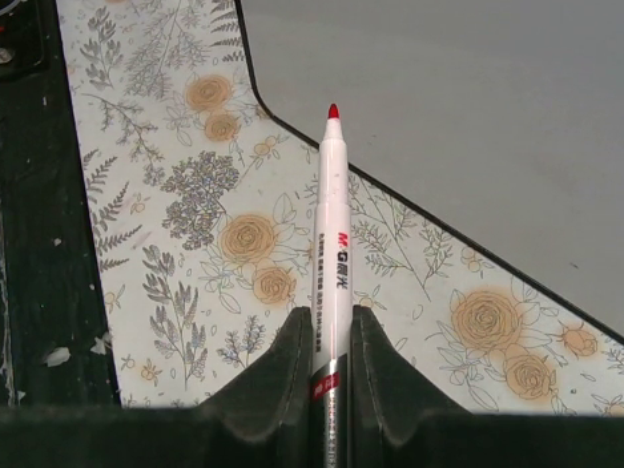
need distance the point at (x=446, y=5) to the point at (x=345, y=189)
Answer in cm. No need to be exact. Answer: approx 15cm
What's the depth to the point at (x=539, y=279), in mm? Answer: The depth is 319mm.
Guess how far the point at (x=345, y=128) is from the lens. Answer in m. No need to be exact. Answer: Around 0.36m.
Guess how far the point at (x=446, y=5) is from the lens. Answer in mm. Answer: Maybe 244mm.
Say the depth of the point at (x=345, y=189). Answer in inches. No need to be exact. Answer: It's roughly 6in from the lens.
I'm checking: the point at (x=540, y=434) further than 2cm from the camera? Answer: yep
